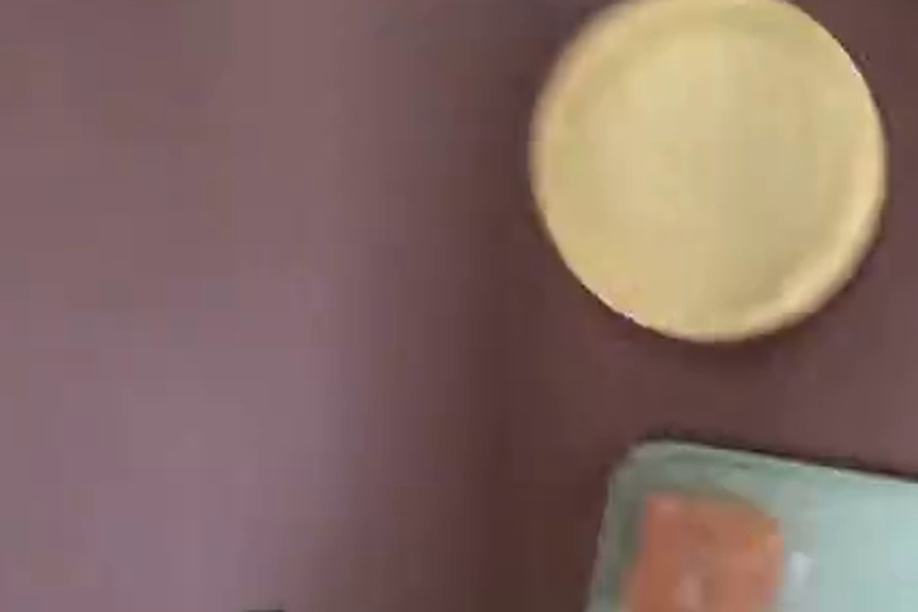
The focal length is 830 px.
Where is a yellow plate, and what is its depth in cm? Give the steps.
Pixel: (709, 174)
Edge pixels: (531, 160), (882, 160)
Size in the image = 882 - 531 = 351 px
Real size ≈ 18.8 cm
Depth = focal length × real size / size in the image = 830 × 18.8 / 351 = 44.5 cm
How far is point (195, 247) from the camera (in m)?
0.46
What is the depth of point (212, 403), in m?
0.47
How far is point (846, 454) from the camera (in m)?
0.47
